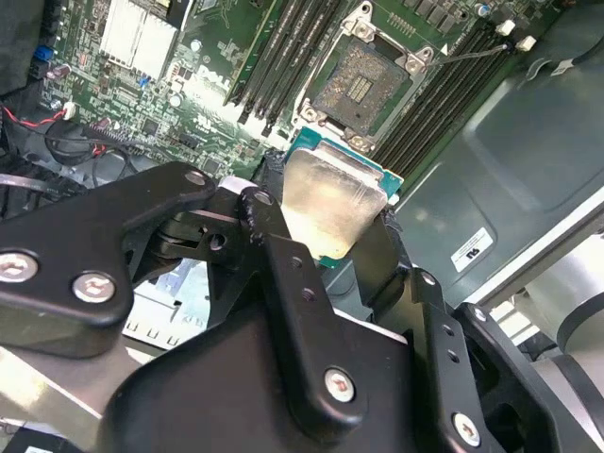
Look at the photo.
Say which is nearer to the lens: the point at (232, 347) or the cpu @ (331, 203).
That would be the point at (232, 347).
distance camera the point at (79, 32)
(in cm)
26.9 cm or so.
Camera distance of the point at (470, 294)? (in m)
I'd estimate 0.212 m.
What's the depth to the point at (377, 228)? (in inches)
That's 5.8 in.
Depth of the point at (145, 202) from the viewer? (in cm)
Depth: 8.5 cm.
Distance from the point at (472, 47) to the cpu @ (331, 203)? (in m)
They're about 0.207 m apart.
